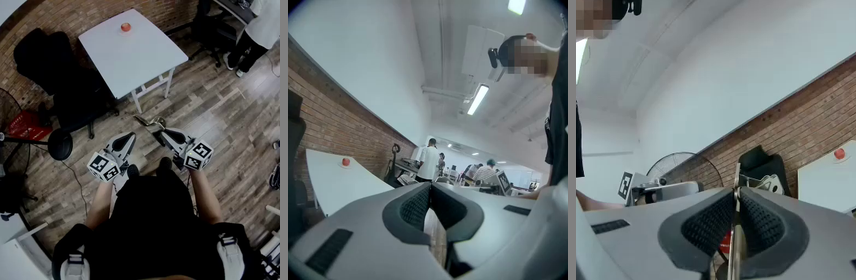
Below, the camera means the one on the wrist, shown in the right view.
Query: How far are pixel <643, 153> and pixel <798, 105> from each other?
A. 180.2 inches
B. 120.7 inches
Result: B. 120.7 inches
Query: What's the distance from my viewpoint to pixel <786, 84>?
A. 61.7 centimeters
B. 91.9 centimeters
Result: B. 91.9 centimeters
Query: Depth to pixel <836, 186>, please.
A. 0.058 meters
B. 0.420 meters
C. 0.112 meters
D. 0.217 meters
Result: B. 0.420 meters
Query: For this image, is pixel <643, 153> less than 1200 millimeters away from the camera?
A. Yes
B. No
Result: B. No
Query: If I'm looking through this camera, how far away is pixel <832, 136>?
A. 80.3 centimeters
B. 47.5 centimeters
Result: A. 80.3 centimeters
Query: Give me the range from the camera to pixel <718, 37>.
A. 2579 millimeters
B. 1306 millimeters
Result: B. 1306 millimeters
